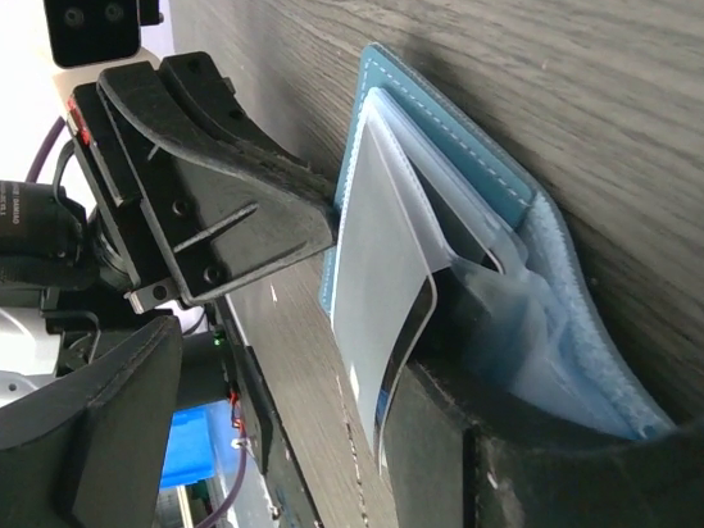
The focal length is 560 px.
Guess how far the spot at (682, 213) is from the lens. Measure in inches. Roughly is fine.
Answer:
3 inches
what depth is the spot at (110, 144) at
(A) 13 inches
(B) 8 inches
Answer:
(B)
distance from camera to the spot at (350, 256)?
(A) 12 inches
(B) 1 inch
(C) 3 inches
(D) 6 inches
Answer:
(D)
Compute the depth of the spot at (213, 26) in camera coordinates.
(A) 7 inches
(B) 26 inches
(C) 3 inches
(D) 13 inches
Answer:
(D)
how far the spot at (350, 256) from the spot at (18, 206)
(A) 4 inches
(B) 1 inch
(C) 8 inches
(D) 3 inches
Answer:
(C)
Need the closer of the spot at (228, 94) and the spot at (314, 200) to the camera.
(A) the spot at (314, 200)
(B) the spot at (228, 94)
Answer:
(A)
